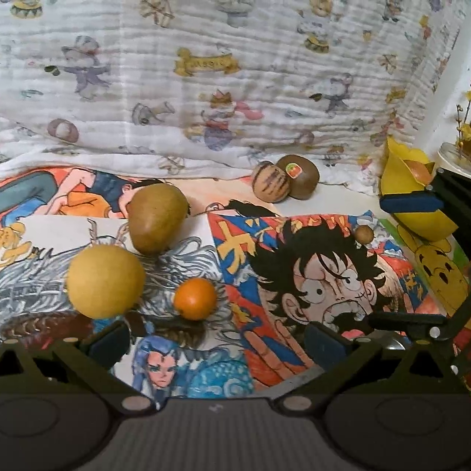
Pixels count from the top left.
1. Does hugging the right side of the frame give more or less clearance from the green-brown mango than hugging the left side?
more
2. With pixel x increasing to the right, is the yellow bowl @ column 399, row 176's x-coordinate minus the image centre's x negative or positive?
positive
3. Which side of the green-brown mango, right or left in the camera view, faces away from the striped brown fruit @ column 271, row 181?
left
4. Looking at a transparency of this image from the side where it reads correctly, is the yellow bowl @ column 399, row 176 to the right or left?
right
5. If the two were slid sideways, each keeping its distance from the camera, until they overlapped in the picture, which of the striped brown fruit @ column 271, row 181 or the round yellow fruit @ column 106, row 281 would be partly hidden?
the striped brown fruit
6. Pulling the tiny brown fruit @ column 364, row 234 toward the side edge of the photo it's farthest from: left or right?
left
